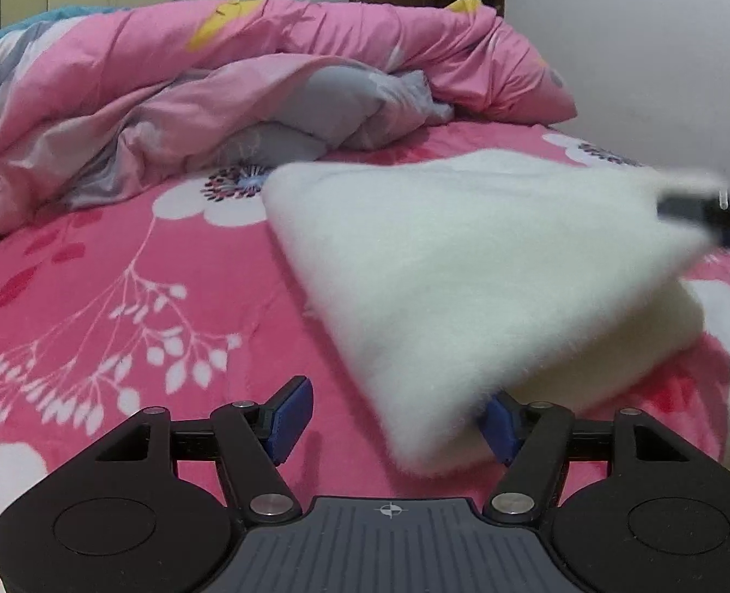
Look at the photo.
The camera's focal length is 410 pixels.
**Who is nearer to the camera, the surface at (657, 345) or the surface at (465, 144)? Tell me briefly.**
The surface at (657, 345).

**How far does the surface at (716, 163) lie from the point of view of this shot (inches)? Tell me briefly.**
Roughly 34.3 in.

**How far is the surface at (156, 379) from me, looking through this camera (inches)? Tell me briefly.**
Close to 8.0 in.

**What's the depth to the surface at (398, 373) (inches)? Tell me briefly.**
Estimated at 5.6 in.

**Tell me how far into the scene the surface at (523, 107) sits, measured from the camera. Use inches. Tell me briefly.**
28.1 in or so.

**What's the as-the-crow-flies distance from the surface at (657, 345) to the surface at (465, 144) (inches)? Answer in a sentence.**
The distance is about 19.2 in.

